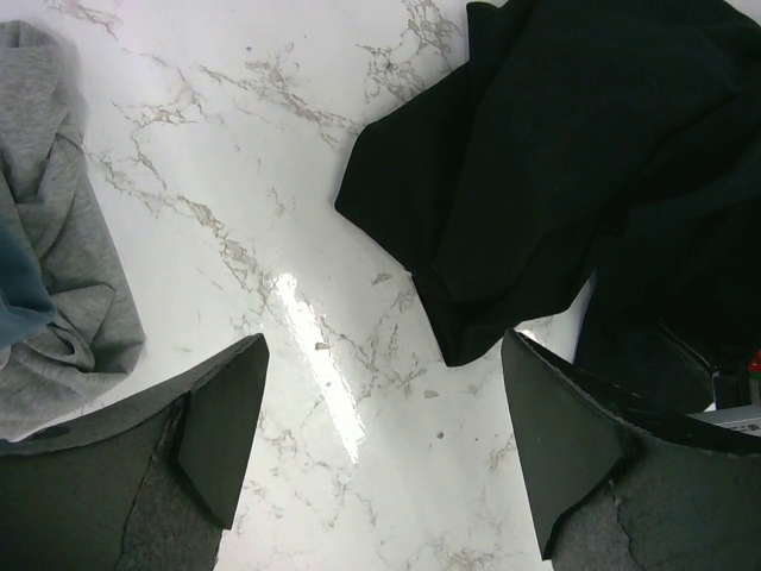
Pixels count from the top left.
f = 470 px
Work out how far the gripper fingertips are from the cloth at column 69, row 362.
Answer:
226 millimeters
